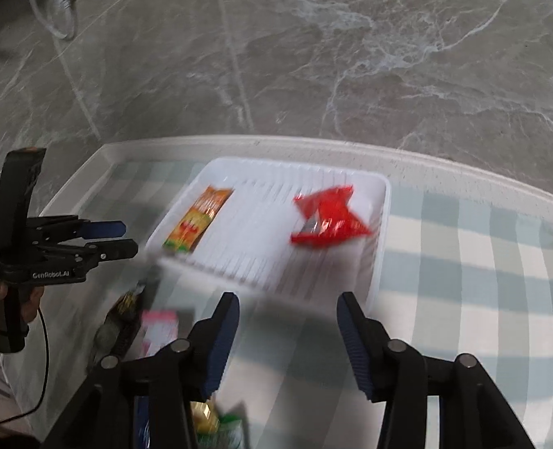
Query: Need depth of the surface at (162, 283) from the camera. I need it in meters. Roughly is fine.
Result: 0.28 m
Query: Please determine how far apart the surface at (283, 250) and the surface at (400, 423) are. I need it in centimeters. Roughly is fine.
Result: 24 cm
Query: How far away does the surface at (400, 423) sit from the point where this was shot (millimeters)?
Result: 41 mm
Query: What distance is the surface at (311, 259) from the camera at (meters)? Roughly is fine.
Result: 0.27 m
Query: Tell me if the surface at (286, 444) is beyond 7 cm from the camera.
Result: yes
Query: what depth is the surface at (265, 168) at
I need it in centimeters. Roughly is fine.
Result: 35 cm
